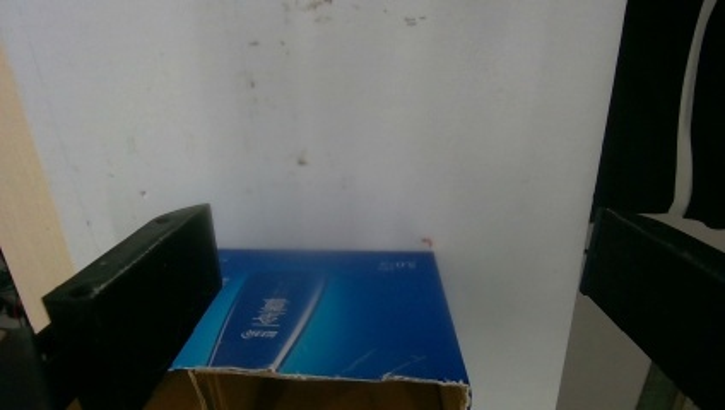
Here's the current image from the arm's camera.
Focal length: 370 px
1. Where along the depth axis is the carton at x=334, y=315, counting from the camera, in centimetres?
25.4 cm.
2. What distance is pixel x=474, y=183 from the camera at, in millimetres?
327 mm.
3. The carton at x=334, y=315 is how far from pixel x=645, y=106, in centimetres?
30.8 cm.
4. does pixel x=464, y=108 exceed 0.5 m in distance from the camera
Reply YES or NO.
NO.
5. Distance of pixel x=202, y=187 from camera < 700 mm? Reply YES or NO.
YES.
